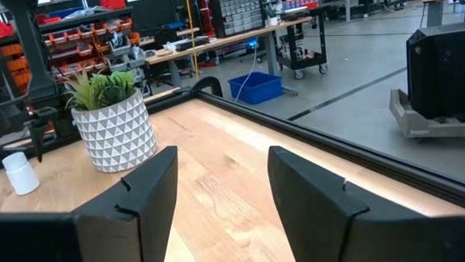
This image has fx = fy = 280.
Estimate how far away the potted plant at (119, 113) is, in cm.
48.8
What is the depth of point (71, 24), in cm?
201.2
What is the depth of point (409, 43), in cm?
154.9
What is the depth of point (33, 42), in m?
0.627
